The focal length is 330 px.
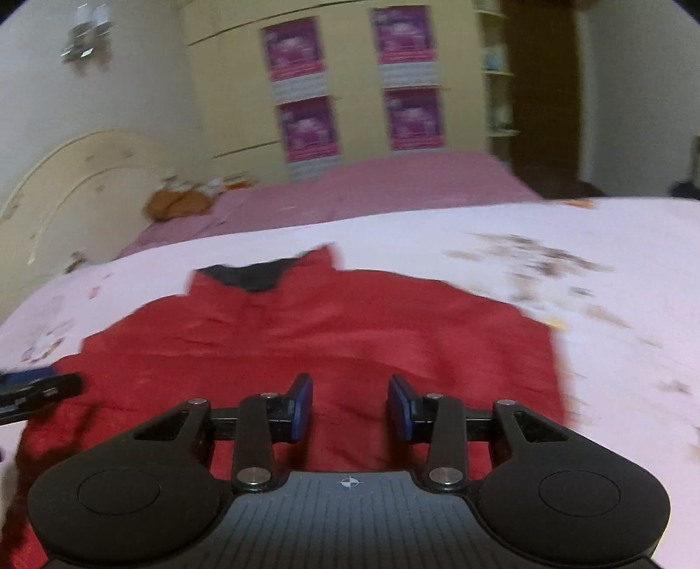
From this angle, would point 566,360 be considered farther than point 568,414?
Yes

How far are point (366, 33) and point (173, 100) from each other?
127.2 centimetres

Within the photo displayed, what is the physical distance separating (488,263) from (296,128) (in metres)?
2.04

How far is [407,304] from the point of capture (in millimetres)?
302

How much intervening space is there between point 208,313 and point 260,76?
6.852 ft

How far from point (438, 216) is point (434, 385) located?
1.090 ft

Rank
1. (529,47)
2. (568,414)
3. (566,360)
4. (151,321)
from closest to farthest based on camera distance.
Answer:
(568,414)
(566,360)
(151,321)
(529,47)

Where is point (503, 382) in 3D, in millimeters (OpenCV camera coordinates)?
(102, 55, 207)

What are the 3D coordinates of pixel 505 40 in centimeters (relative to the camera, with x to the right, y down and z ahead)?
(113.9, -199.4, 169.5)

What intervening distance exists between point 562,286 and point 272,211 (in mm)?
1334

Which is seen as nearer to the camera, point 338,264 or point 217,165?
point 338,264

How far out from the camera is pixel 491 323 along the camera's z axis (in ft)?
0.86

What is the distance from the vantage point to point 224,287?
0.38 meters

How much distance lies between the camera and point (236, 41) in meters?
1.53

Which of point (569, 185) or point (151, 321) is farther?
point (569, 185)

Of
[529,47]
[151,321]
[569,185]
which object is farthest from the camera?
[569,185]

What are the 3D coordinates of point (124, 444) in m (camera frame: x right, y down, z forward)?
(-0.058, 0.035, 0.061)

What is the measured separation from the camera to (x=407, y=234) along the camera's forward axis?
0.44 meters

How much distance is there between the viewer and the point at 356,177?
5.048 ft

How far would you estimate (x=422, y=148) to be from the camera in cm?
203.2

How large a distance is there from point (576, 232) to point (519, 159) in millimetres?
2451

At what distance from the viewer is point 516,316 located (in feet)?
0.88

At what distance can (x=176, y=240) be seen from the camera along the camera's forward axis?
1280 mm
